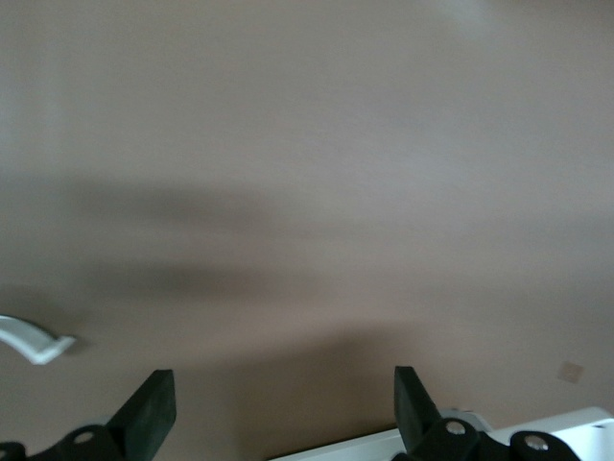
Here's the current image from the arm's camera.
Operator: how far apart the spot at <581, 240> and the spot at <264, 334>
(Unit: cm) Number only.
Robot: 37.5
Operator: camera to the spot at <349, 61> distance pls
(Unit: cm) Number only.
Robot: 36.4
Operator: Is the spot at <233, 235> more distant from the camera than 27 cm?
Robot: yes
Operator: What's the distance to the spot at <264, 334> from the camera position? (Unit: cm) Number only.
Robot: 40.0
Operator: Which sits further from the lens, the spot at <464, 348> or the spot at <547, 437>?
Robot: spot at <464, 348>
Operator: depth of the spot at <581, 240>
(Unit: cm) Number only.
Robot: 42.2
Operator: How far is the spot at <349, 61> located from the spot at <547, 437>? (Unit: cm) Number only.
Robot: 34.9
